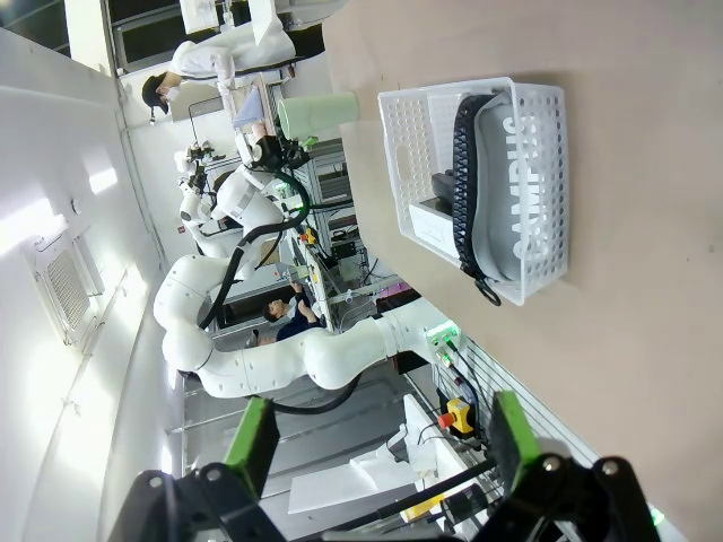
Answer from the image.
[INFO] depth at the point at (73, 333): 92 in
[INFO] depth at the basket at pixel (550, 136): 13 in
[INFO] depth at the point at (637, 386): 13 in
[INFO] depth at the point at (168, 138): 197 in
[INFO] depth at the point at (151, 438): 127 in
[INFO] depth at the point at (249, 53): 69 in
